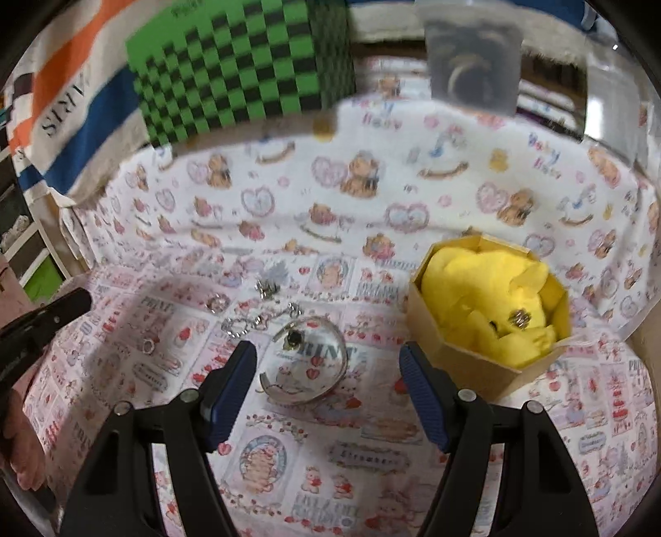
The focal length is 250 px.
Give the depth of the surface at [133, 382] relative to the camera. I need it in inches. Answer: I'd say 5.9 in.
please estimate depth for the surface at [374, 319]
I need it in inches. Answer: Looks like 7.3 in.
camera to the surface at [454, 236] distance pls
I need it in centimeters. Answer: That's 19.3 cm.
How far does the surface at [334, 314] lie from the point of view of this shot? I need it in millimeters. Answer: Maybe 193 mm.
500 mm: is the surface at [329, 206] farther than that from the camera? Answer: No
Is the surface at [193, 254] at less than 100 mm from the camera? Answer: No
